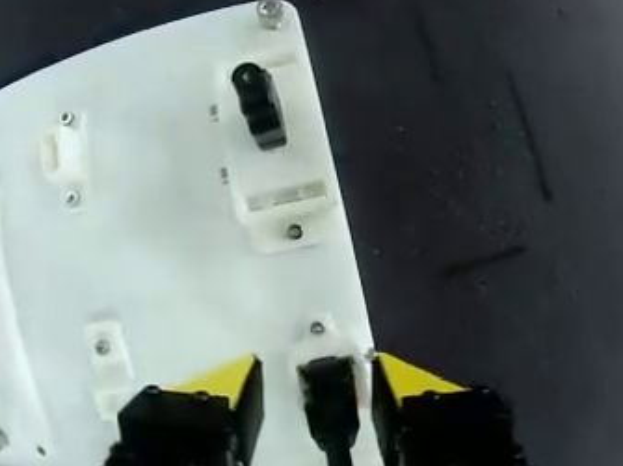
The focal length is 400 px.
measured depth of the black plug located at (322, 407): 10 cm
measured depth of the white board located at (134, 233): 13 cm
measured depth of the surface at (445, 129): 14 cm
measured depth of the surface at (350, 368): 11 cm
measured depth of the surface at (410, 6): 14 cm
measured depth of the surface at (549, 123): 14 cm
